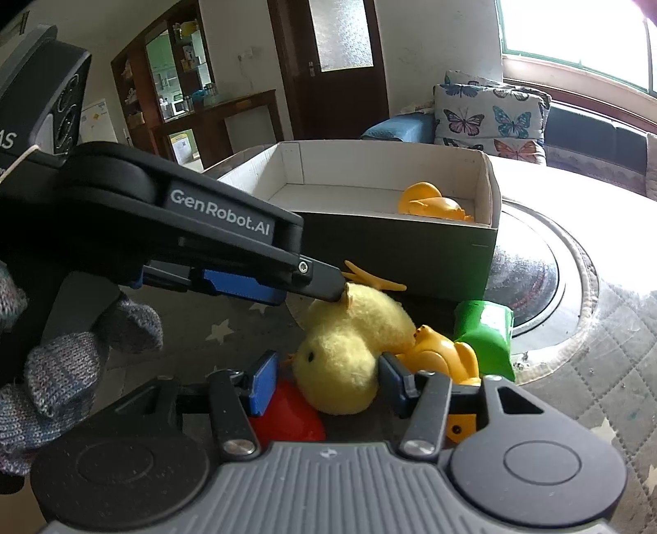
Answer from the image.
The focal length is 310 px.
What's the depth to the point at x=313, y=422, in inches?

6.0 inches

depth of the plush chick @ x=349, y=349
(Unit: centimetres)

13.6 centimetres

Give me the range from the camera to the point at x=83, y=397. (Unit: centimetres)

8.3 centimetres

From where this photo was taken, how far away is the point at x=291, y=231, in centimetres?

10.4 centimetres

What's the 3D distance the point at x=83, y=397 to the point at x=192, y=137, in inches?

164.7 inches

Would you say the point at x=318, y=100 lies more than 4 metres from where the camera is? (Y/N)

N

